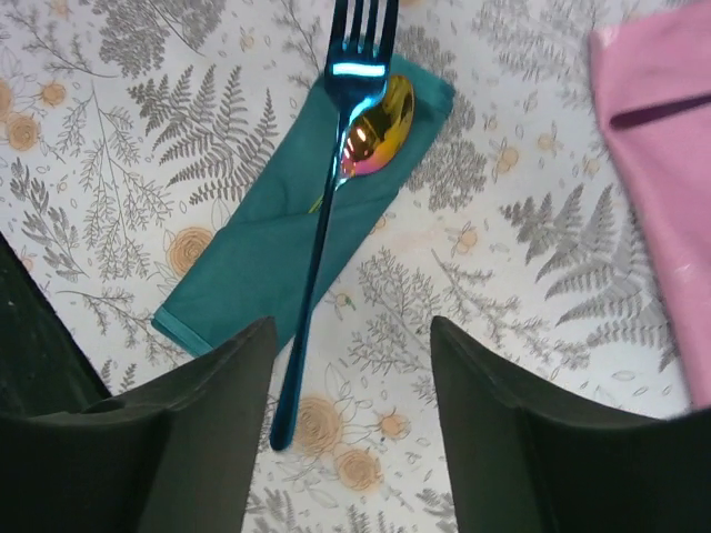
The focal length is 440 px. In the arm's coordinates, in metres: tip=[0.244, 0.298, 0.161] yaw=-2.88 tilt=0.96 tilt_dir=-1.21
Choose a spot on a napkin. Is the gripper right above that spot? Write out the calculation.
Napkin: pixel (248, 278)
Spot straight below the gripper: (385, 318)
Offset right in the picture ≈ -0.087 m
Offset up in the picture ≈ 0.025 m
Picture right, in the arm's axes = (cos(yaw), sin(yaw)) = (cos(-2.88), sin(-2.88)) = (-0.966, -0.259)
Picture up, in the arm's axes = (-sin(yaw), cos(yaw)) = (0.259, -0.966)
Move = offset right · picture right + offset up · picture up = -0.087 · (-0.966, -0.259) + 0.025 · (0.259, -0.966) = (0.091, -0.002) m
Target = tip + move = (0.244, 0.298) + (0.091, -0.002) = (0.335, 0.296) m
Distance to move = √(0.091² + (-0.002)²) = 0.091 m
Lined up (within 0.02 m)? 0.091 ≥ 0.02, so no
